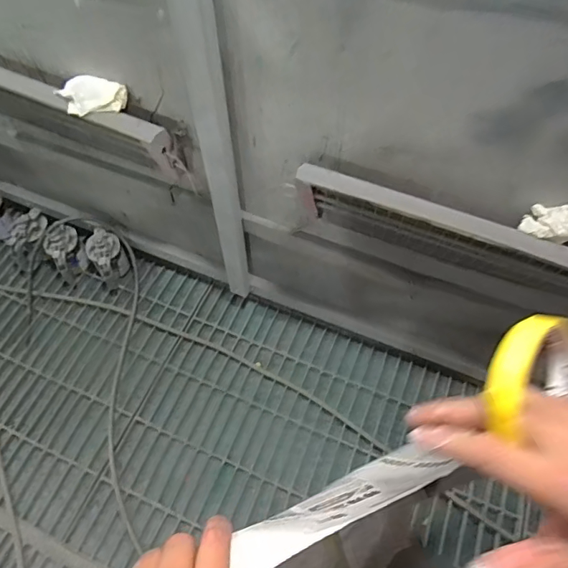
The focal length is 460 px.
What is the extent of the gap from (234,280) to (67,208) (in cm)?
69.7

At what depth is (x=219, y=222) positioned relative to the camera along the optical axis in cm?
116.2

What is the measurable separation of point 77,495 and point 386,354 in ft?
3.35

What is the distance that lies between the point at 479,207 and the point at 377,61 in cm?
33.1

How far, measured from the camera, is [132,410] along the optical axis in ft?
4.70

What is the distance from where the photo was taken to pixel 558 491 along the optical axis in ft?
0.78

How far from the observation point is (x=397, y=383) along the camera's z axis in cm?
146.3

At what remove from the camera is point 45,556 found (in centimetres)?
126.4

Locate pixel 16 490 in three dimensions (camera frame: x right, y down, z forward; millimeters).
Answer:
(-779, 603, 1342)

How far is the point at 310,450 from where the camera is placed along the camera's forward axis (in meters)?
1.37

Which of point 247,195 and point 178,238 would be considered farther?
point 178,238

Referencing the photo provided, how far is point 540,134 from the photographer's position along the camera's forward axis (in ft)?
2.30

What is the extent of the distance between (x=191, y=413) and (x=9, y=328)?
749 millimetres

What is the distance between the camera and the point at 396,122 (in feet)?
2.58

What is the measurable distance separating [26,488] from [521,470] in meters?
1.49

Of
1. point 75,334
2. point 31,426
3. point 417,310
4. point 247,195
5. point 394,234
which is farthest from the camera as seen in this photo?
point 75,334

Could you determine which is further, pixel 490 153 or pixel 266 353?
pixel 266 353

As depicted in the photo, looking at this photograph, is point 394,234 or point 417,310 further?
point 417,310

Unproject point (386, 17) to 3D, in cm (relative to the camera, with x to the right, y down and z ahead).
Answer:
(14.6, -37.8, 65.4)

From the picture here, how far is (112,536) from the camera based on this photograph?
1291 millimetres

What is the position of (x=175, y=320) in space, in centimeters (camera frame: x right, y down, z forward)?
(-37.1, 12.4, 157.2)

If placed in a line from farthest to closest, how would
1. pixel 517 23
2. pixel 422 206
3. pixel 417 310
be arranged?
pixel 417 310 → pixel 422 206 → pixel 517 23

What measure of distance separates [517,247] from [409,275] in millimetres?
378
